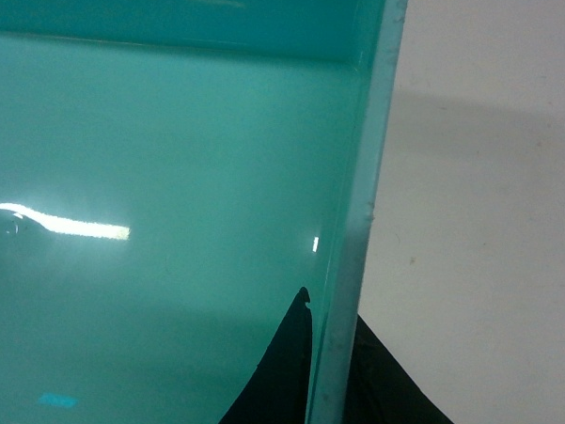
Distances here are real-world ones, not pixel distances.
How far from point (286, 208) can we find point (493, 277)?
94 millimetres

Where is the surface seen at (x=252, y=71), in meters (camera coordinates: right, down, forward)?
(-0.014, -0.065, 0.177)

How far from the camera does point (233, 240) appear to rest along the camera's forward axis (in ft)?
0.53

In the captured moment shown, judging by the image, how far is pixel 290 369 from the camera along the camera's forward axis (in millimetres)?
71

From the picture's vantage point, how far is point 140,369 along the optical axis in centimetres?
15.3

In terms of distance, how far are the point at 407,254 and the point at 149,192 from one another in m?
0.12

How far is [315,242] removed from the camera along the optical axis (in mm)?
158

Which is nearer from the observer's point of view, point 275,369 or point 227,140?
point 275,369

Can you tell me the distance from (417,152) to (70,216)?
163 mm

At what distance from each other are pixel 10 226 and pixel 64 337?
0.06m

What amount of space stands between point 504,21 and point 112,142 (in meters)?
0.21

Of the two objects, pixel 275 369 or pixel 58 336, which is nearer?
pixel 275 369

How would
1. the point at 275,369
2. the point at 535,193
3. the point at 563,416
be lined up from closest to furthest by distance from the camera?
the point at 275,369 → the point at 563,416 → the point at 535,193

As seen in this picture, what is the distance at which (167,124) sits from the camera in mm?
175

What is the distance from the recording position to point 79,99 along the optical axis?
181 millimetres

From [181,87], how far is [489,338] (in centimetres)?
17.5

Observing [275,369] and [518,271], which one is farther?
[518,271]

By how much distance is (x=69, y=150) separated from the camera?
17.5 cm

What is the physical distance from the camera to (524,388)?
147 mm

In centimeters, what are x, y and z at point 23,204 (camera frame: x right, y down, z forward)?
(-11.8, -0.3, 17.2)

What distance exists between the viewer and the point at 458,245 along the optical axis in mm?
165

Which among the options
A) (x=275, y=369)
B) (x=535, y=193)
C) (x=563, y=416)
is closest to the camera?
(x=275, y=369)

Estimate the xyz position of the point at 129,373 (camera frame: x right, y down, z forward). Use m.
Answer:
(-0.062, 0.066, 0.153)
